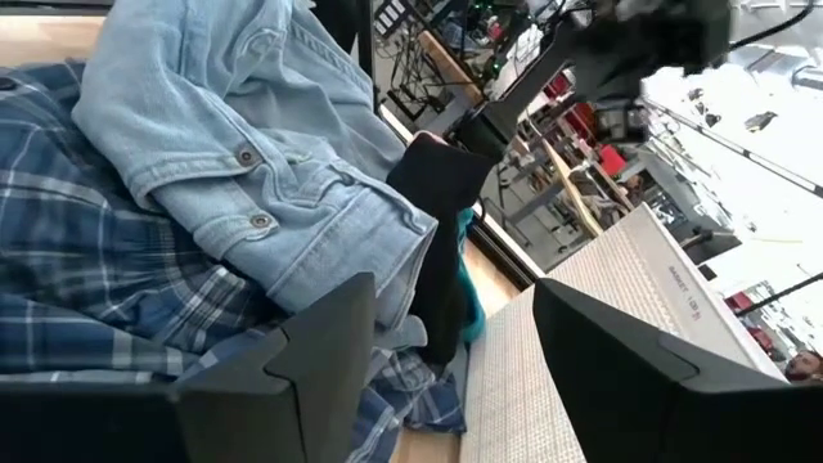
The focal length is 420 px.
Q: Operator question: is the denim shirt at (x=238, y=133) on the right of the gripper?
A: no
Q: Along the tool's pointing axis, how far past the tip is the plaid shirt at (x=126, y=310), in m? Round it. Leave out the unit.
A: 0.05
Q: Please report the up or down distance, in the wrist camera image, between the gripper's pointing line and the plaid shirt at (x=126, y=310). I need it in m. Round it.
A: 0.03 down
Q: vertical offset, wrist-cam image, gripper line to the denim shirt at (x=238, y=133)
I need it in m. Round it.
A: 0.03 up
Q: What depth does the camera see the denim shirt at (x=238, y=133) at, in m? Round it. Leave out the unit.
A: 0.21
